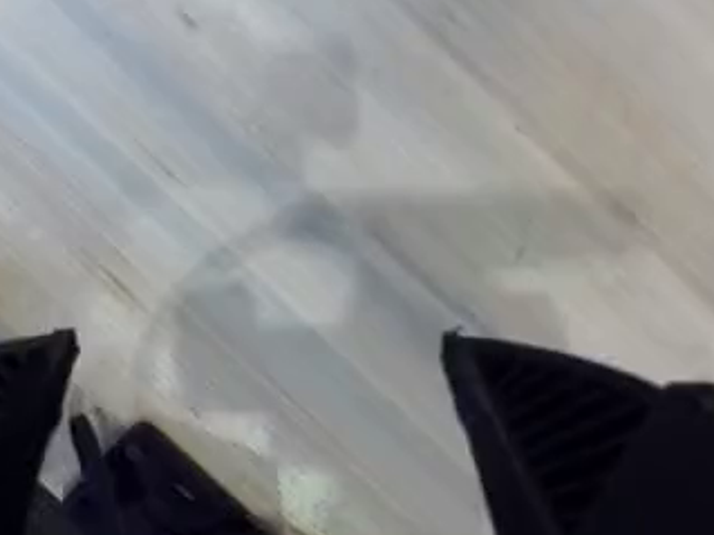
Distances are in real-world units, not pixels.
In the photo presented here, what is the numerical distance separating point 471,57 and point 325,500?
24.2 cm

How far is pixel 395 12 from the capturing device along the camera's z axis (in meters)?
0.408

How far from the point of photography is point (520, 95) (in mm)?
418

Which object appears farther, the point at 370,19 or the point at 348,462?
the point at 348,462

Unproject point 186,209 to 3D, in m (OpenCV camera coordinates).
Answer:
(-0.088, -0.030, 0.416)

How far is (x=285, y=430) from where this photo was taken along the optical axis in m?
0.437

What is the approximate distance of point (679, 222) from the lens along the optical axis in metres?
0.431

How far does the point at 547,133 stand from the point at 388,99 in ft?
0.262

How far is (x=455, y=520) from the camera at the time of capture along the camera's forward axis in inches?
17.66

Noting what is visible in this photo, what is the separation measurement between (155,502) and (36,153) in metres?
0.194

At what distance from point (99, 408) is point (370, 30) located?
243 mm

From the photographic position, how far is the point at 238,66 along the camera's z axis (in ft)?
1.338

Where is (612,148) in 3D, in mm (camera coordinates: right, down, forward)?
(124, -58, 424)

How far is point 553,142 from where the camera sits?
1.384ft

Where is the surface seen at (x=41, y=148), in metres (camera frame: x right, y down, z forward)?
(-0.163, -0.062, 0.408)

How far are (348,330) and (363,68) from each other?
0.133m

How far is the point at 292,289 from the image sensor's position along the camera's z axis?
0.426 metres

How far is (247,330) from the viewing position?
0.427 m

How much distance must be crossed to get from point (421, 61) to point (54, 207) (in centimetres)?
20.1
